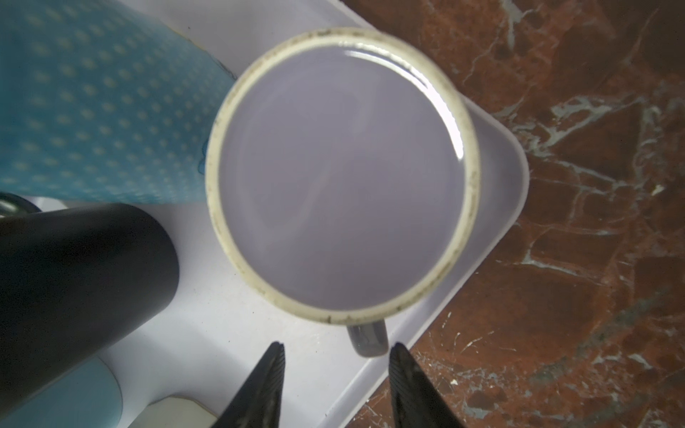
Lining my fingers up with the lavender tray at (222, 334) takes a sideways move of eight centimetres left.
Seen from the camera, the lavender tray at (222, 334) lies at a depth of eighteen centimetres.
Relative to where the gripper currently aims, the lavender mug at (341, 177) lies zero centimetres right and seven centimetres up.
